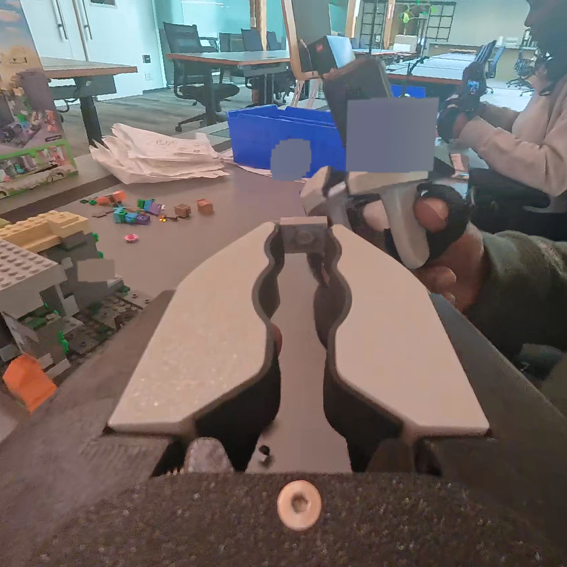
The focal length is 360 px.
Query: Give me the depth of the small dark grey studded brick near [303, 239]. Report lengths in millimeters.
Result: Roughly 127 mm
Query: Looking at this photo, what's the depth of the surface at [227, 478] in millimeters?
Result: Roughly 55 mm
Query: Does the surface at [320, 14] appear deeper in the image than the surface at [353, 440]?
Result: Yes
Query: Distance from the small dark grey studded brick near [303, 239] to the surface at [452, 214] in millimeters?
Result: Roughly 93 mm
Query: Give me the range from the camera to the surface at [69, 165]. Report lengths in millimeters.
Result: Roughly 645 mm
